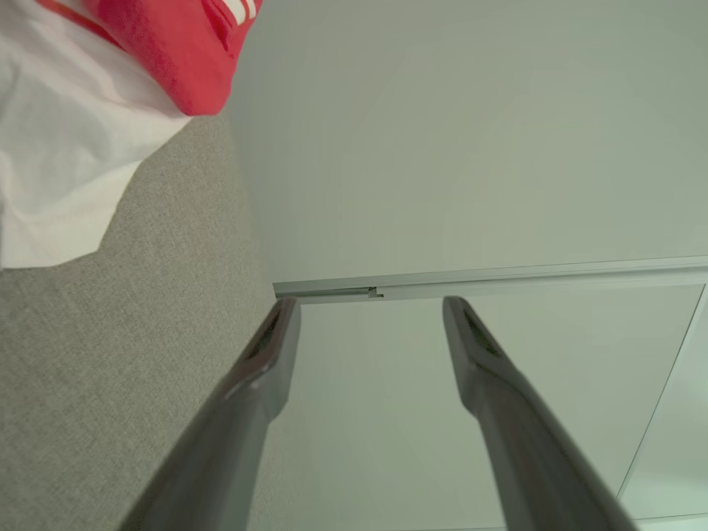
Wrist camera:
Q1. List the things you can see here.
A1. Red fabric, white fabric, grey textured surface, pale panels, two gripper fingers

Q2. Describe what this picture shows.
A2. A gripper's two dark fingers reach toward a grey textured surface with red and white fabric on it, next to pale, smooth panels.

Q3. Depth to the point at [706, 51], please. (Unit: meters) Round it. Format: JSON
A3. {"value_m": 0.57}

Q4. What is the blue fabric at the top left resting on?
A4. The fabric there is red and white, not blue.

